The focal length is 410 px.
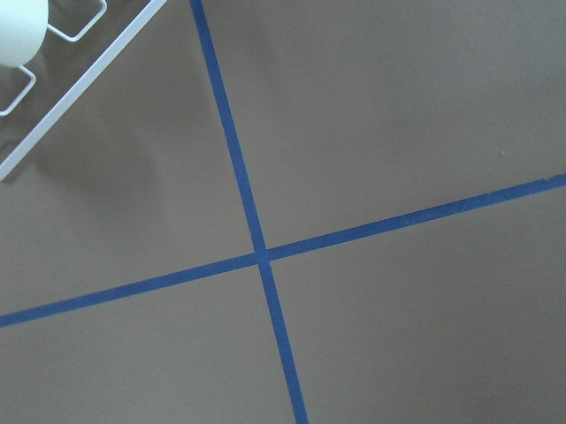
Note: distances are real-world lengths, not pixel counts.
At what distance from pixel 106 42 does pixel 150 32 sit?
3.8 cm

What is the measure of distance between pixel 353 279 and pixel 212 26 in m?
0.239

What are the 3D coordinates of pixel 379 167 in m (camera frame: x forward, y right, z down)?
(0.333, 0.078, -0.038)

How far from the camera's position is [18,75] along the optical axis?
34.8 cm

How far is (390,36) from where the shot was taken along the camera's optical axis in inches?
13.13

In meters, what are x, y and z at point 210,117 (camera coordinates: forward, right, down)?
(0.342, -0.060, -0.081)

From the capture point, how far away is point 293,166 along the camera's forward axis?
33.7 centimetres

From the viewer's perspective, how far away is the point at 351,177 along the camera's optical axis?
33.4 cm

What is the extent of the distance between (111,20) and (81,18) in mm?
26

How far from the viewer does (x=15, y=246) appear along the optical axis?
13.81 inches

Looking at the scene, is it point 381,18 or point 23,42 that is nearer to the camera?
point 23,42

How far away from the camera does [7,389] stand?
0.349 m

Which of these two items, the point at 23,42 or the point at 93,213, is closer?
the point at 23,42

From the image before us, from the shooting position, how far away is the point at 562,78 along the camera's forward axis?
12.77 inches

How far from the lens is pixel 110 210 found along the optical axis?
34.6cm

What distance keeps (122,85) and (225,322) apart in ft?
0.713

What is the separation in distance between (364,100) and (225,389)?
262 millimetres

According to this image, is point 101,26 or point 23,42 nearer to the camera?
point 23,42

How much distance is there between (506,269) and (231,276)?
0.721 ft

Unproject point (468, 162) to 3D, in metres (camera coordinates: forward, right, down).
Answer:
(0.328, 0.147, -0.042)

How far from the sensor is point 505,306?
0.325m
